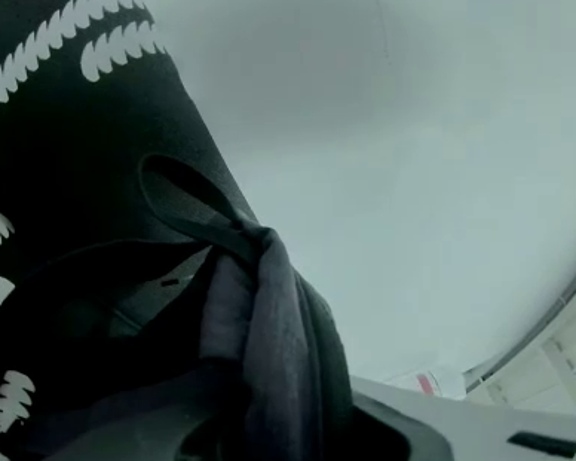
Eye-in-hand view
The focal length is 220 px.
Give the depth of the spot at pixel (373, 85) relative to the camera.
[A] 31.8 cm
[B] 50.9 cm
A
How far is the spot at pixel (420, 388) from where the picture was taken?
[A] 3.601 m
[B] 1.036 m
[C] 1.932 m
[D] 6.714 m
B
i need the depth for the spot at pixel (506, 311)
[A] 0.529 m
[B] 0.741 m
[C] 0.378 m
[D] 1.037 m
D
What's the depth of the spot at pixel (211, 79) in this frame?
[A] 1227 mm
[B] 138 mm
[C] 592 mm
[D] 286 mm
D
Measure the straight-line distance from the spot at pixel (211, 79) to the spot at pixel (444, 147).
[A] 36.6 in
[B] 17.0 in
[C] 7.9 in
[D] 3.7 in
B
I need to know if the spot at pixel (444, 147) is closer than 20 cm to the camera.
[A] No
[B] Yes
A
